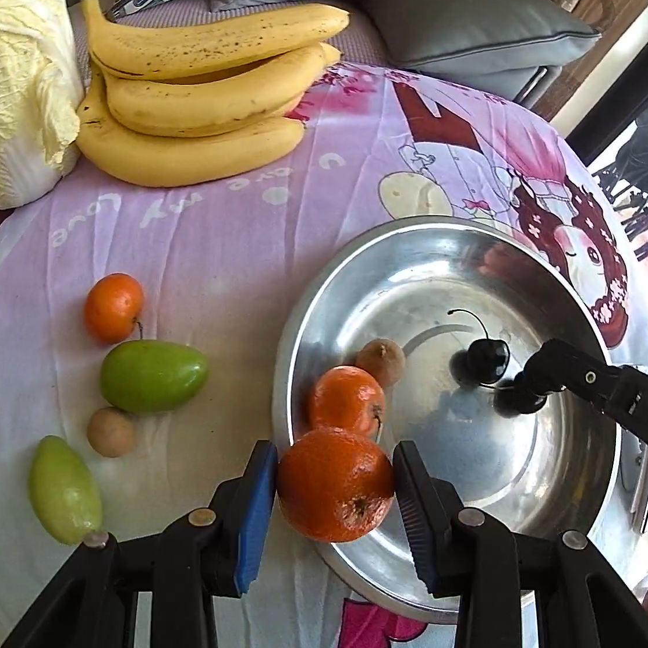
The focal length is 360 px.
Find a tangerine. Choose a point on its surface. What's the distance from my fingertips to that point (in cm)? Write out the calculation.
Where the fingertips would meet: at (331, 452), depth ≈ 13.1 cm
Tangerine: at (348, 399), depth ≈ 15.5 cm
Forward = object depth - fingertip depth = 15.5 - 13.1 = 2.4 cm
Right of the fingertips ≈ 0.7 cm
Down from the fingertips ≈ -1.7 cm
Total distance = √(forward² + right² + down²) = √(2.4² + 0.7² + (-1.7)²) = 3.0 cm
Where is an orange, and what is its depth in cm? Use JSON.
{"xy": [335, 486], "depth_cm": 9.9}
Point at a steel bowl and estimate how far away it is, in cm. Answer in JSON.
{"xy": [542, 473], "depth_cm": 19.9}
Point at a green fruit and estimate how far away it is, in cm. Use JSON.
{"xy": [144, 375], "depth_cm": 14.4}
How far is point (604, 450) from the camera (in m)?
0.19
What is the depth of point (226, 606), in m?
0.14
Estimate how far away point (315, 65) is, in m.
0.19
